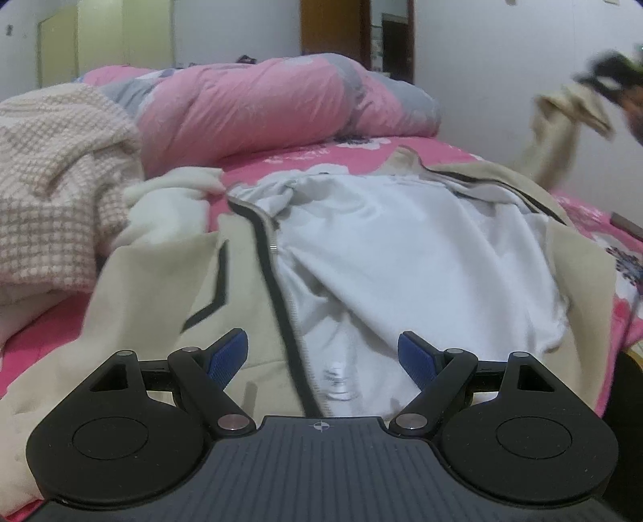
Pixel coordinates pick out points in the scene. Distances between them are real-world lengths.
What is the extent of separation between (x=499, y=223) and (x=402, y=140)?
63.2cm

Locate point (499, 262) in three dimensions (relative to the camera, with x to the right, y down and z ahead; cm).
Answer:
(18.1, -0.4, 27.1)

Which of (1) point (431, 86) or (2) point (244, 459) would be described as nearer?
(2) point (244, 459)

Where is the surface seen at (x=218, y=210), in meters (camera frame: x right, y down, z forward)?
(-0.172, -0.093, 0.480)

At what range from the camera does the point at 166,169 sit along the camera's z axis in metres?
0.57

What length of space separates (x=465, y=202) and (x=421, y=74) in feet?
6.08

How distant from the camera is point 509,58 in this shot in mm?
1065

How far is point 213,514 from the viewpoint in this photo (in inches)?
1.42

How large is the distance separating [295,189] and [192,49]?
211.9 cm

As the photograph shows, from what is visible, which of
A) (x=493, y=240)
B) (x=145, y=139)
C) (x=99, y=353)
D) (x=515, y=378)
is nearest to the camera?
(x=515, y=378)

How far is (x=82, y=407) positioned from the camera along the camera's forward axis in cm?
5.4

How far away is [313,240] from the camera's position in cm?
35.9

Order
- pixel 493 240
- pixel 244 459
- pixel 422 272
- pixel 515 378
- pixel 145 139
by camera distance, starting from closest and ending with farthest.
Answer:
pixel 244 459, pixel 515 378, pixel 422 272, pixel 493 240, pixel 145 139

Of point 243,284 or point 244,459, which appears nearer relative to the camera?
point 244,459

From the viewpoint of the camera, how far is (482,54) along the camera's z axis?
1211 millimetres

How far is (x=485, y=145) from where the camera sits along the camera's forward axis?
1465 millimetres

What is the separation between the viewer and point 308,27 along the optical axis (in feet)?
5.70

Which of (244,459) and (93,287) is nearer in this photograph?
(244,459)

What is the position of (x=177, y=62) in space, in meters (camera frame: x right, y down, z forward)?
(-1.033, -1.452, 1.616)

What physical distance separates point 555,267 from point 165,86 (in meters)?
0.76

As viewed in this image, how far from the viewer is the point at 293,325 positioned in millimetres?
227

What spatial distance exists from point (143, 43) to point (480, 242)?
2.16 metres

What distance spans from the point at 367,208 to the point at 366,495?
42.1cm
